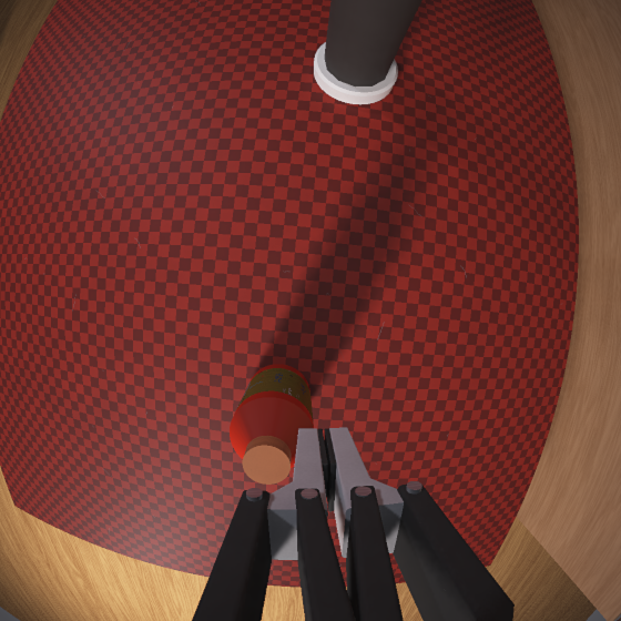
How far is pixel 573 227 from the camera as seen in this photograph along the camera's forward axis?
30.2 cm

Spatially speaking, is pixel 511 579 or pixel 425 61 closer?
pixel 425 61

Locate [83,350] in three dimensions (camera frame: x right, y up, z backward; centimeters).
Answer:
(-26.0, -4.6, -29.7)

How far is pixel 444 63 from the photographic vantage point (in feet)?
0.914

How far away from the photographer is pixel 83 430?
306mm

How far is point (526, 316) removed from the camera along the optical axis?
310mm

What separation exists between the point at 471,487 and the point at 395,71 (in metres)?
0.500

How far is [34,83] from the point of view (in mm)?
256

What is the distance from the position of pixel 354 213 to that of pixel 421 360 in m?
0.163

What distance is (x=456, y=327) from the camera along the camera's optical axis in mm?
308

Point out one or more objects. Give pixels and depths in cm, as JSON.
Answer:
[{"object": "bottle", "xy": [271, 423], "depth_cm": 20.0}]

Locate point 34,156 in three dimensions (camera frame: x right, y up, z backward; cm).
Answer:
(-36.3, 20.2, -27.1)

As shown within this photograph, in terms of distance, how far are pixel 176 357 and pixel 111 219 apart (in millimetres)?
166

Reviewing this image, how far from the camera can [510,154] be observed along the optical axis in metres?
0.292

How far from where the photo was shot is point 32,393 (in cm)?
30.0

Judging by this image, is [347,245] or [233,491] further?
[233,491]

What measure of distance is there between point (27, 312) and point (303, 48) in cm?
46.1

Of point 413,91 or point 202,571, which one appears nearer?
point 413,91
